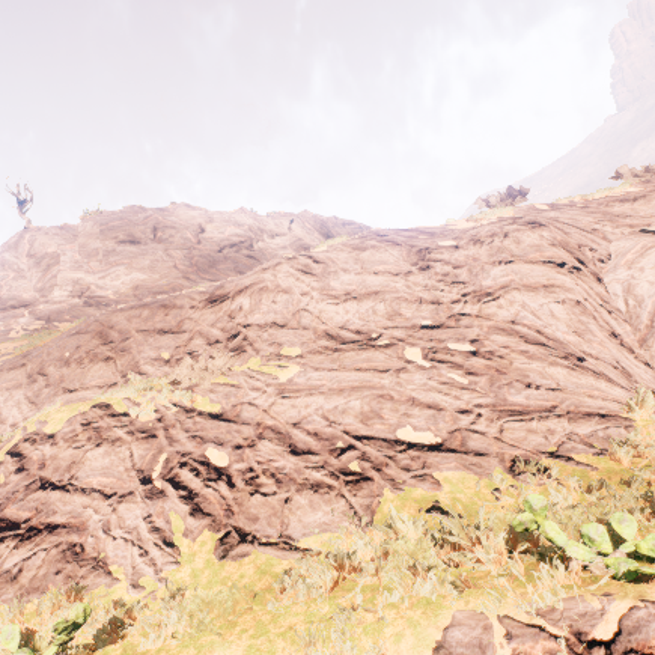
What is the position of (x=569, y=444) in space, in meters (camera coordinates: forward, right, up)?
(5.60, 2.68, -1.33)

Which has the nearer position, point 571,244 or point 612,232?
point 571,244

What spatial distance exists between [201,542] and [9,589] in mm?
2071

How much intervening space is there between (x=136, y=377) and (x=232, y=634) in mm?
6582

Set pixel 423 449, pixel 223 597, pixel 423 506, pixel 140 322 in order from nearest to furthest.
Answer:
pixel 223 597 < pixel 423 506 < pixel 423 449 < pixel 140 322

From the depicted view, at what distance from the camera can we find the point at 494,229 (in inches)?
434

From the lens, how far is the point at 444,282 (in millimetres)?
10199

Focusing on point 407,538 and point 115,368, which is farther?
point 115,368

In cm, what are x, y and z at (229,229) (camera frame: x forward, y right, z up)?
(3613, -752, 728)

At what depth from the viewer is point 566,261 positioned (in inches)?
384

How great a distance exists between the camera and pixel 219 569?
4568 mm

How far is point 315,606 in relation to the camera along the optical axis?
3.54 meters

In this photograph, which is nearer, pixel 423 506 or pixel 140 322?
pixel 423 506

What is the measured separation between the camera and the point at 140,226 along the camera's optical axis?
33792mm

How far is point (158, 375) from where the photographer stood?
9.64 m

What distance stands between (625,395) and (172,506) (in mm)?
6205

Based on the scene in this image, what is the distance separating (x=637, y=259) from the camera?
31.4 feet

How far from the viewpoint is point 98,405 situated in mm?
7612

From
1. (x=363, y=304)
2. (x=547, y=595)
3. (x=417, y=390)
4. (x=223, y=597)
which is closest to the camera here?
(x=547, y=595)

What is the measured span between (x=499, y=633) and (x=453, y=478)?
8.37 feet

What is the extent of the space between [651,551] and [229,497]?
4.00 m

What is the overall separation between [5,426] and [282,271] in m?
7.02

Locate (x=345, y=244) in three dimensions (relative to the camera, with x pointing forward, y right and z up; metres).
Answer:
(12.30, 0.39, 2.04)
